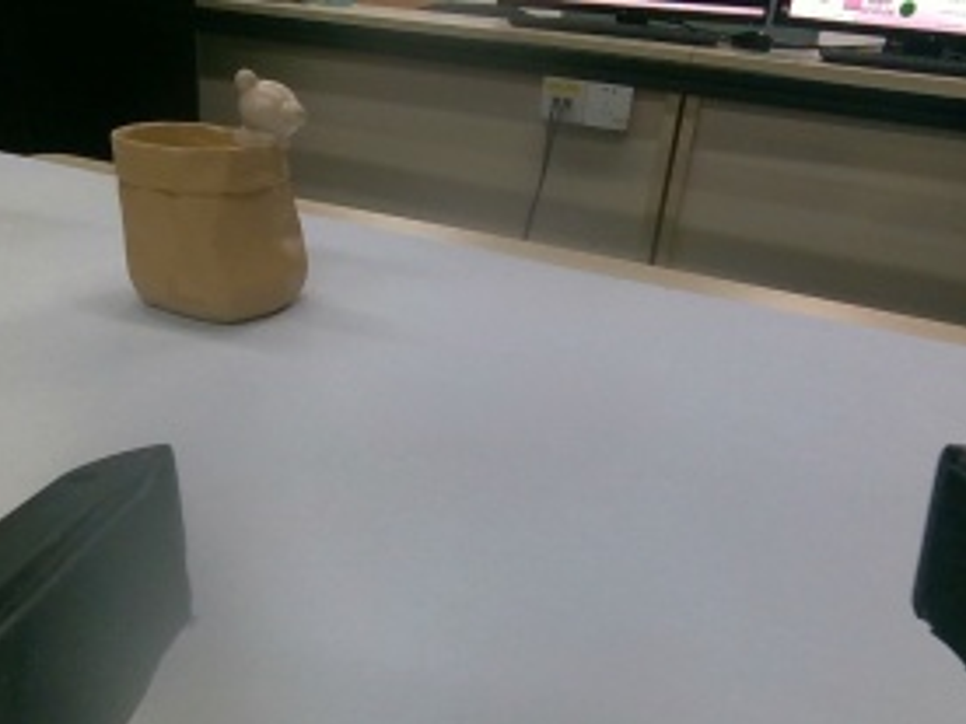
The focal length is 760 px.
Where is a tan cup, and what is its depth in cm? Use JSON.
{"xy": [211, 229], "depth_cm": 33.1}
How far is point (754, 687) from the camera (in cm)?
19.1
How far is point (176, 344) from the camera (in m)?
0.332
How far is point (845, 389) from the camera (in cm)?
34.0
